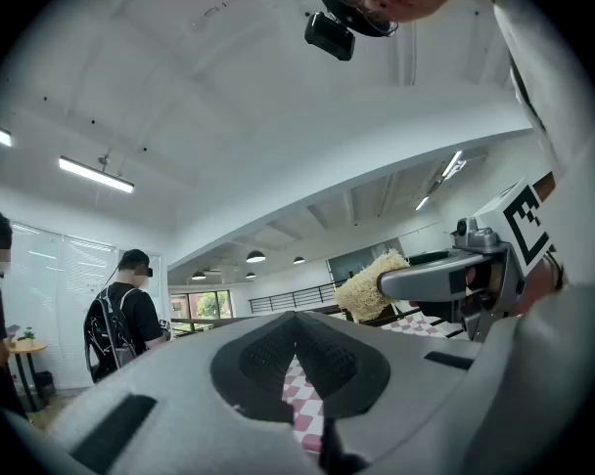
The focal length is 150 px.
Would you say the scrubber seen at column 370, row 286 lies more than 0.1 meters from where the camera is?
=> Yes
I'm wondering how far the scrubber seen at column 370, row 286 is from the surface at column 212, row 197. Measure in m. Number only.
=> 2.79
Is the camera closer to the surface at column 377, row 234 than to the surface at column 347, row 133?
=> No
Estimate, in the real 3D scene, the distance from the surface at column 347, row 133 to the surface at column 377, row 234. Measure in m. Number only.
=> 6.15
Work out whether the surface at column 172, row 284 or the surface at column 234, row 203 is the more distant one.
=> surface at column 172, row 284
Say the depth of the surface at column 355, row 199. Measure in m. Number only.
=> 5.18
